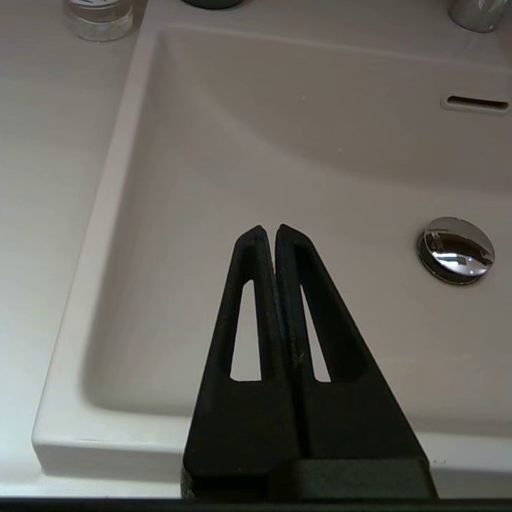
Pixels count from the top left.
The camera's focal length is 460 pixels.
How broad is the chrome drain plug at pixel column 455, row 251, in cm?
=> 6.8 centimeters
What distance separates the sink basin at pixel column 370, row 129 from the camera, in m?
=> 0.439 meters
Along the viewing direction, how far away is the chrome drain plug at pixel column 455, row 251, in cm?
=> 42.8 centimeters
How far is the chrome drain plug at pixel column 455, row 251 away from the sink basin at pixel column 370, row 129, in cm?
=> 14.0 centimeters
